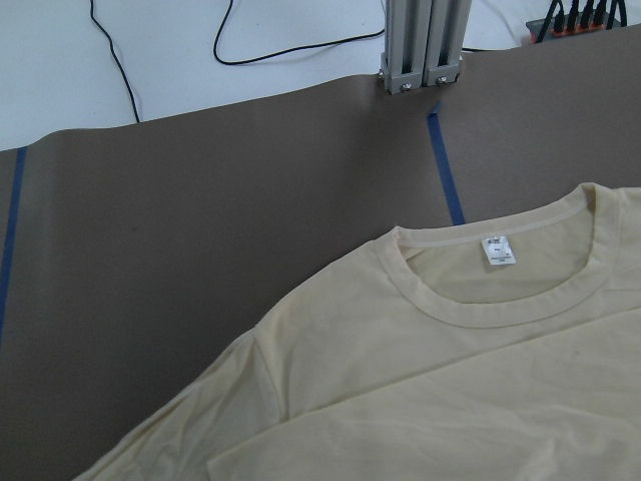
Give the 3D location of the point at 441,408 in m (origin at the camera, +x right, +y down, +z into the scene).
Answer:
(0.084, 0.119, 0.326)

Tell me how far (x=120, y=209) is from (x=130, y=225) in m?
0.02

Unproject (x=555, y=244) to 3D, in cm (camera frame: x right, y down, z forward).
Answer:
(18.2, 0.4, 36.1)

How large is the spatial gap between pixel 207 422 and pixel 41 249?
8.82 inches

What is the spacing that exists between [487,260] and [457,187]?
0.221 feet

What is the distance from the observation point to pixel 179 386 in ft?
1.16

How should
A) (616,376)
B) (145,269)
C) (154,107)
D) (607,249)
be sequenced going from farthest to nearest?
(154,107)
(145,269)
(607,249)
(616,376)

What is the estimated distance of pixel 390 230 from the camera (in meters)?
0.38

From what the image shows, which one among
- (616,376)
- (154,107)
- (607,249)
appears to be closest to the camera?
(616,376)

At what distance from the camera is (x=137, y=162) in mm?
439

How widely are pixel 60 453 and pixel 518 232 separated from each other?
39.0cm

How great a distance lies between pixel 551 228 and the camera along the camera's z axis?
0.37 meters

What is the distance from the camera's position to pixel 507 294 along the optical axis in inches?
13.81

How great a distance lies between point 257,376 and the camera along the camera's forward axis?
13.54 inches

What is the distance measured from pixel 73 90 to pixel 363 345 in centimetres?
54.4

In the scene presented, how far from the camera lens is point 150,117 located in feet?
1.96

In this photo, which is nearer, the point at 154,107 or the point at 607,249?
the point at 607,249

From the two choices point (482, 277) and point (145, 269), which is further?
point (145, 269)

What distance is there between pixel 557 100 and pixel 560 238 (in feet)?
0.44

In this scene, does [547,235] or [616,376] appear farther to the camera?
[547,235]

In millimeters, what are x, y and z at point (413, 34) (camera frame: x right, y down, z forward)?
(74, -165, 373)

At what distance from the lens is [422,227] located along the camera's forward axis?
0.38 meters

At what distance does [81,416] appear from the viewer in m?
0.35
